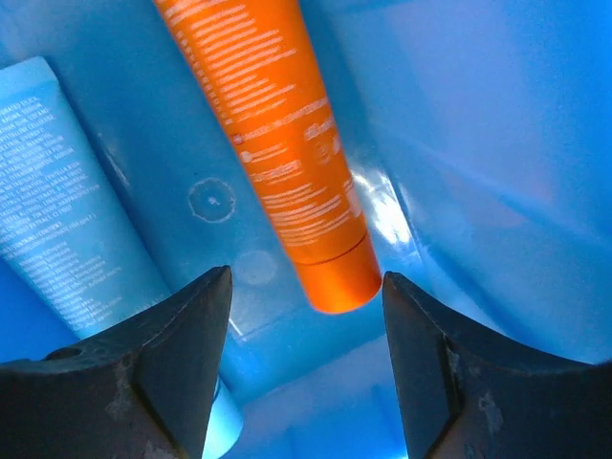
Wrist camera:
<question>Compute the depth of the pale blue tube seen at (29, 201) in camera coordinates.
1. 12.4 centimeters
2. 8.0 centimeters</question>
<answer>1</answer>
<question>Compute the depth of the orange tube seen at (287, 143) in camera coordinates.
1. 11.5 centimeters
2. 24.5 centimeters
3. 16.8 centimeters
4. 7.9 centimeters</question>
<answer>1</answer>
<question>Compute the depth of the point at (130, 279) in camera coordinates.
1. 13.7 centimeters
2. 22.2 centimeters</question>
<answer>1</answer>
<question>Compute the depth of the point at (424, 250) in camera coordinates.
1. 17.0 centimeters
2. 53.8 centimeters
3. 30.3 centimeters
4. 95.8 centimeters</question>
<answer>1</answer>
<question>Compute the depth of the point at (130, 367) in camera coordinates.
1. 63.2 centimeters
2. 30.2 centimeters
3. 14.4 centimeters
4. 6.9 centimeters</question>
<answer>4</answer>
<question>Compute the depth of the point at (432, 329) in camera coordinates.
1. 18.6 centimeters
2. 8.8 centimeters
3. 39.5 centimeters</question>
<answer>2</answer>
